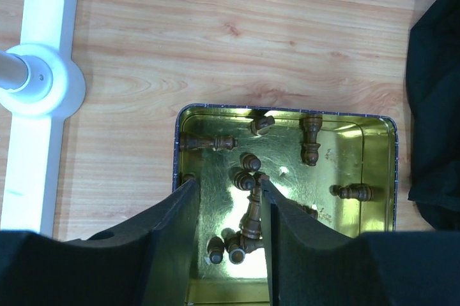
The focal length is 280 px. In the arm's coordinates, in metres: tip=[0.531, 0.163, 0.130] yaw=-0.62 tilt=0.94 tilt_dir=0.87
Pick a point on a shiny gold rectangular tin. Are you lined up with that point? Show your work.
Shiny gold rectangular tin: at (356, 136)
Going straight down, the gripper lands at: (221, 179)
Error right in the picture ≈ 0.128 m
Error up in the picture ≈ 0.041 m
Picture right, in the arm's axes = (cos(yaw), sin(yaw)) = (cos(-0.62), sin(-0.62)) = (0.814, -0.581)
Picture up, in the arm's axes = (-sin(yaw), cos(yaw)) = (0.581, 0.814)
Move = error right · picture right + error up · picture up = 0.128 · (0.814, -0.581) + 0.041 · (0.581, 0.814) = (0.128, -0.041) m
Goal = tip + move = (0.531, 0.163) + (0.128, -0.041) = (0.659, 0.122) m
Length of the move = √(0.128² + (-0.041)²) = 0.134 m
Lined up (within 0.02 m)? 0.134 ≥ 0.02, so no
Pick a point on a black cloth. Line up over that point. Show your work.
Black cloth: at (459, 69)
Going straight down, the gripper lands at: (221, 179)
Error right in the picture ≈ 0.212 m
Error up in the picture ≈ 0.099 m
Picture right, in the arm's axes = (cos(yaw), sin(yaw)) = (cos(-0.62), sin(-0.62)) = (0.814, -0.581)
Picture up, in the arm's axes = (-sin(yaw), cos(yaw)) = (0.581, 0.814)
Move = error right · picture right + error up · picture up = 0.212 · (0.814, -0.581) + 0.099 · (0.581, 0.814) = (0.230, -0.043) m
Goal = tip + move = (0.531, 0.163) + (0.230, -0.043) = (0.761, 0.120) m
Length of the move = √(0.230² + (-0.043)²) = 0.234 m
Lined up already (within 0.02 m)? 0.234 ≥ 0.02, so no
